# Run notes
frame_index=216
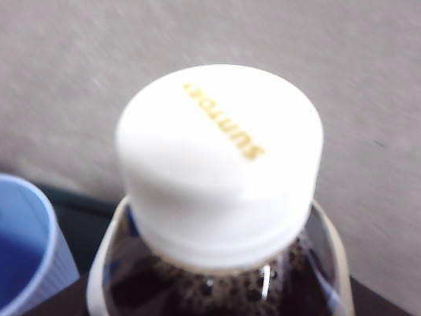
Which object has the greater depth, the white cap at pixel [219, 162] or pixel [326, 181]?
pixel [326, 181]

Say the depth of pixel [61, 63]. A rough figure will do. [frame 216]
399 mm

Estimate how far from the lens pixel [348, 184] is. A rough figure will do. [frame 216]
341 mm

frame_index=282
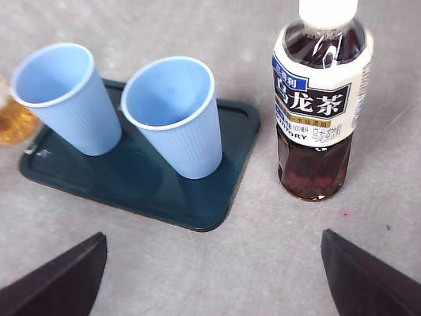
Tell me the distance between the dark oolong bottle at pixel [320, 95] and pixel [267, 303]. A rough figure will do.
186 mm

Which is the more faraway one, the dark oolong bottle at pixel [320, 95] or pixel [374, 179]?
pixel [374, 179]

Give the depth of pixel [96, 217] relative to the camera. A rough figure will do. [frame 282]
383 mm

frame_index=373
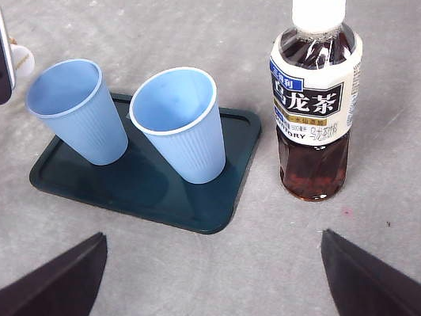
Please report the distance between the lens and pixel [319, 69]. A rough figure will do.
222 mm

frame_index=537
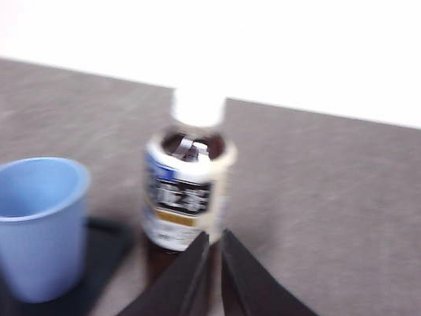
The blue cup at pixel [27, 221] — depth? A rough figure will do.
254 mm

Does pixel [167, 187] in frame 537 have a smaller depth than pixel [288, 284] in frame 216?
no

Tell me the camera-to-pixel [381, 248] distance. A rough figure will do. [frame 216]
309 mm

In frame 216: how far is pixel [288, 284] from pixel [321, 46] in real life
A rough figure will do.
420 mm

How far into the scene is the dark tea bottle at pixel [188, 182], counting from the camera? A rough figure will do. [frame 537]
224 mm

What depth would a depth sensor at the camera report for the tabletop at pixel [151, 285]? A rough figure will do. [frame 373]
346 mm

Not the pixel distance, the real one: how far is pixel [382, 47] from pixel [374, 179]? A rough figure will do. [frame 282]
181 mm

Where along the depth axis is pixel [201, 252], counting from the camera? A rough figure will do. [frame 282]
341 mm

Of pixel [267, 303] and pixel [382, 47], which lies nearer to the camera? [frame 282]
pixel [267, 303]

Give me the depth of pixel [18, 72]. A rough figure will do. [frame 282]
361 mm

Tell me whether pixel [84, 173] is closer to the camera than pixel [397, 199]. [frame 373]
no

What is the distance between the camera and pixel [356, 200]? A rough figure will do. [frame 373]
348 mm

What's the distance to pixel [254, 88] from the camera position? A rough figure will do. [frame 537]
727 mm

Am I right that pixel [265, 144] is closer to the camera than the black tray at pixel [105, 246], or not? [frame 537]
no

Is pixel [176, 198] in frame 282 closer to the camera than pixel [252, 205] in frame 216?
no

